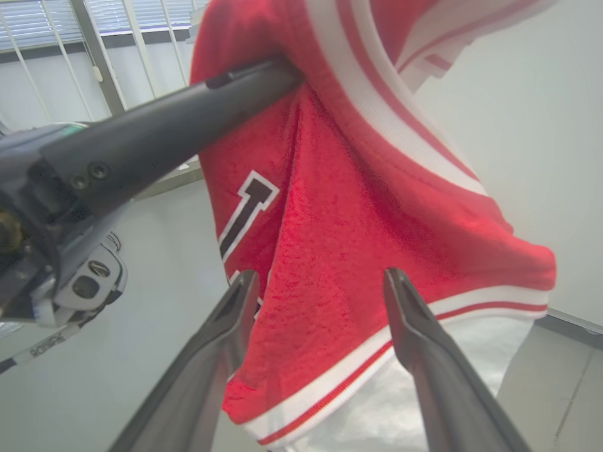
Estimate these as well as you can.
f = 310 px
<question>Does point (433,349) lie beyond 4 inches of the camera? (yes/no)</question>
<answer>no</answer>
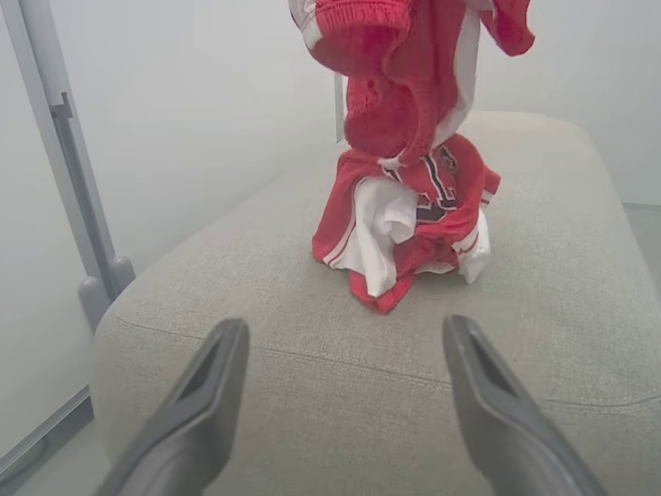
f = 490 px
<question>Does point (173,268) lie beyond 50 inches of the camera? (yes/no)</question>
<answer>no</answer>
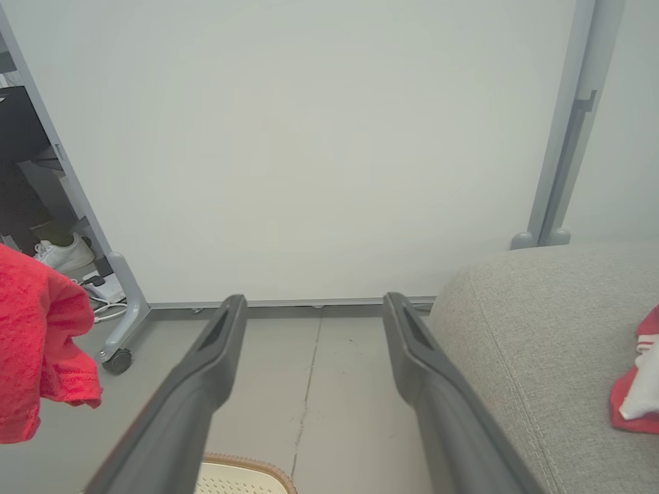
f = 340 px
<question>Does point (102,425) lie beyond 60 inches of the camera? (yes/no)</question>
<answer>no</answer>
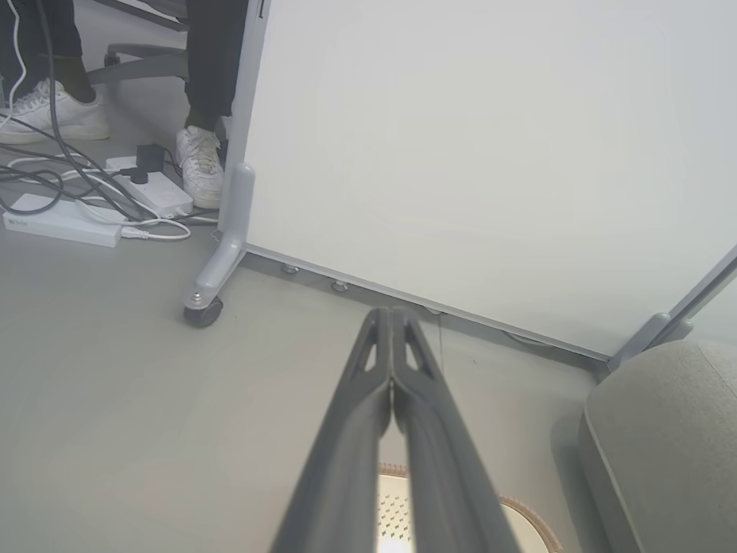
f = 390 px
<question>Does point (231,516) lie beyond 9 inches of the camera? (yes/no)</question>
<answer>yes</answer>
